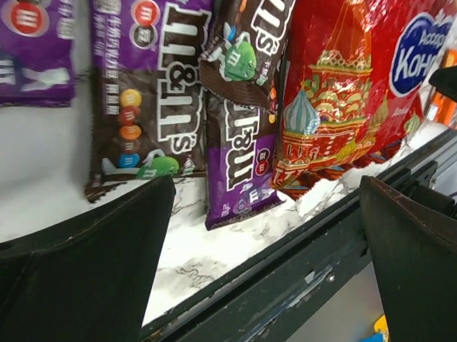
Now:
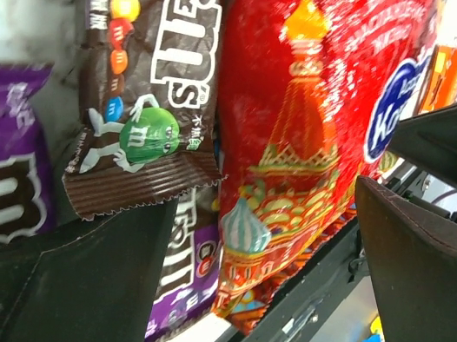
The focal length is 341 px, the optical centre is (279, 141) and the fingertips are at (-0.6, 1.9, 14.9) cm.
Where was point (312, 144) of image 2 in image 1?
[354, 51]
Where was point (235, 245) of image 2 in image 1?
[293, 127]
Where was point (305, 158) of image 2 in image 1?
[349, 62]
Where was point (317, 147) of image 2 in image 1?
[358, 54]
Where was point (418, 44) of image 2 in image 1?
[435, 5]
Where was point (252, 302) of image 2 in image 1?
[298, 186]
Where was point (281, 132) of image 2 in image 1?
[334, 40]
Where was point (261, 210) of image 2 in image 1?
[315, 99]
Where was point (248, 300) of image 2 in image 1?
[295, 185]
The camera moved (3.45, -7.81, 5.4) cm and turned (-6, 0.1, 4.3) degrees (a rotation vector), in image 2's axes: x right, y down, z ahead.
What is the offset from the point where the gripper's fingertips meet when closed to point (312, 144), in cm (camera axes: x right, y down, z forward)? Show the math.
In image 1: (354, 51)
Lens distortion: small
With the camera's turn undone = (354, 51) rotated by (6, -0.1, -4.3) degrees = (347, 6)
Parallax in y = 6 - 144 = -138 px
Pixels from centre = 6 - 141 = -135 px
Depth = (focal length * move down - pixels from centre * move ahead) / parallax = (341 * (-7.81) - (-135) * 5.4) / (-138) = (-2663.21 - (-729)) / (-138) = -1934.21 / (-138) = 14.0 cm
Right of the camera = (x - centre x) * depth / focal length = (312 - 279) * 14.0 / 341 = 1.4 cm
Down from the camera = (y - centre y) * depth / focal length = (144 - 141) * 14.0 / 341 = 0.1 cm
From the fingertips = (right, down, depth) - fingertips = (1.4, 0.1, 14.0) - (-0.6, 1.9, 14.9) = (2.0, -1.8, -0.9) cm
Is that point where the fingertips would close? maybe
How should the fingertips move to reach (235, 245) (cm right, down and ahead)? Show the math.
In image 1: (293, 127)
Lens distortion: small
With the camera's turn undone = (293, 127) rotated by (6, -0.1, -4.3) degrees = (290, 90)
Parallax in y = 90 - 245 = -155 px
Pixels from centre = 90 - 141 = -51 px
Depth = (focal length * move down - pixels from centre * move ahead) / parallax = (341 * (-7.81) - (-51) * 5.4) / (-155) = (-2663.21 - (-275.4)) / (-155) = -2387.81 / (-155) = 15.4 cm
Right of the camera = (x - centre x) * depth / focal length = (235 - 279) * 15.4 / 341 = -2.0 cm
Down from the camera = (y - centre y) * depth / focal length = (245 - 141) * 15.4 / 341 = 4.7 cm
From the fingertips = (right, down, depth) - fingertips = (-2.0, 4.7, 15.4) - (-0.6, 1.9, 14.9) = (-1.4, 2.8, 0.5) cm
Is that point where the fingertips would close? no
